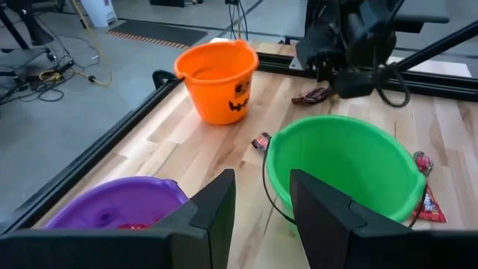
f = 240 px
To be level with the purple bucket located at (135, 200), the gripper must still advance 6 in.
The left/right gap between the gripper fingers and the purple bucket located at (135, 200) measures 6 in to the left.
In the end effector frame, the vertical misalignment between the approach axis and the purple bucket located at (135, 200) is 5 in down.
